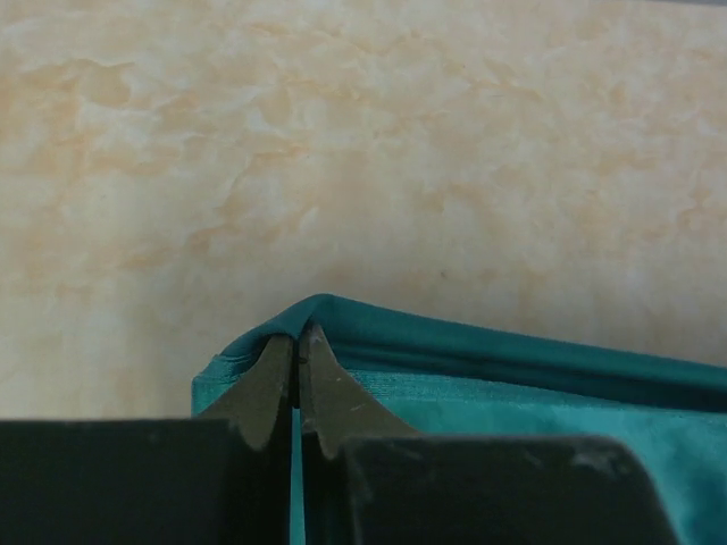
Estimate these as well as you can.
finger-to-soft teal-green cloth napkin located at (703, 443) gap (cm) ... 28
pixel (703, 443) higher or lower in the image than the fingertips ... lower
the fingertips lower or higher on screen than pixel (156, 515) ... higher
